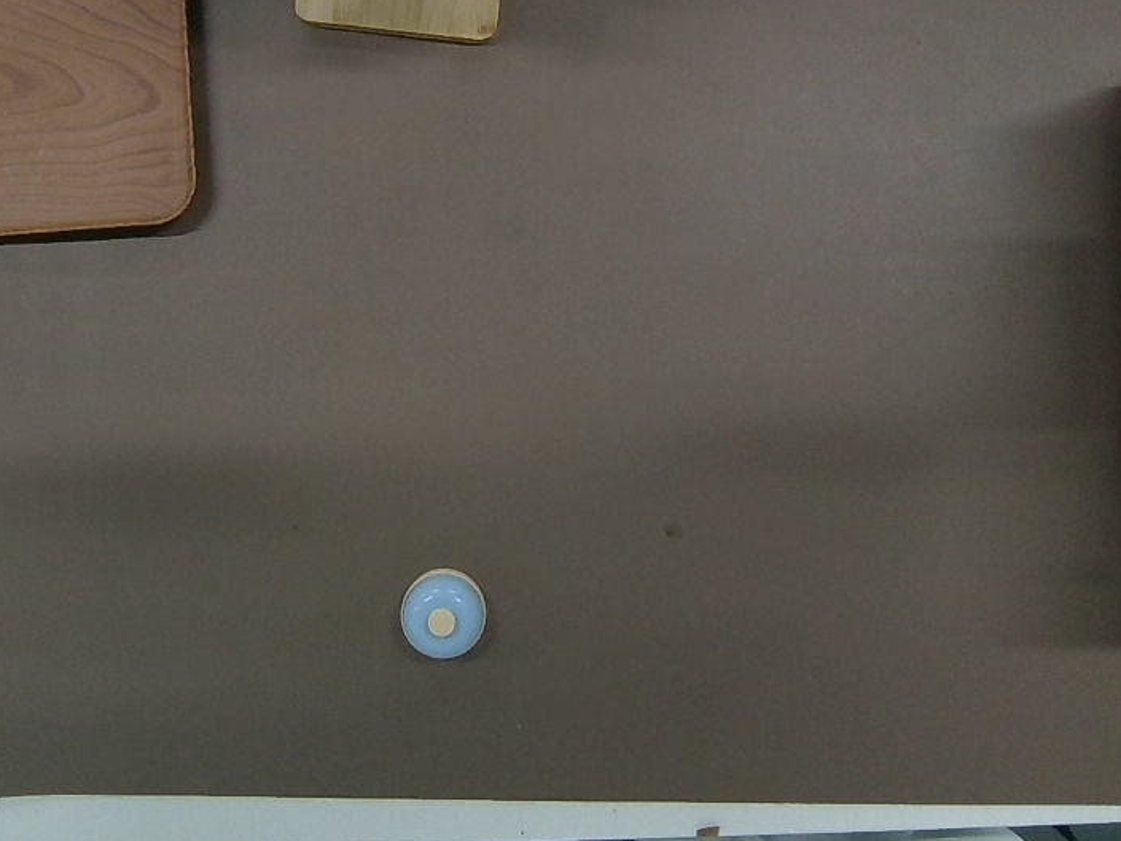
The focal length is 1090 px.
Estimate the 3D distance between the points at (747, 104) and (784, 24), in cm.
7.2
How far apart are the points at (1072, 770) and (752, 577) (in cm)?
27.4
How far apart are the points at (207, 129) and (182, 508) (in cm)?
29.5
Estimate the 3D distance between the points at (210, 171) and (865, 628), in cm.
61.7
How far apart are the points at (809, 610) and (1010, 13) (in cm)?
50.1
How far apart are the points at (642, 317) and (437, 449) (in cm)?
18.9
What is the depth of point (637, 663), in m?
0.82
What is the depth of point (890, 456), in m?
0.84
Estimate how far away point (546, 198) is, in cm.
85.5
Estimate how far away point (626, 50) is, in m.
0.87
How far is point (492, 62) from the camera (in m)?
0.87
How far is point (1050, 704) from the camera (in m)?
0.82
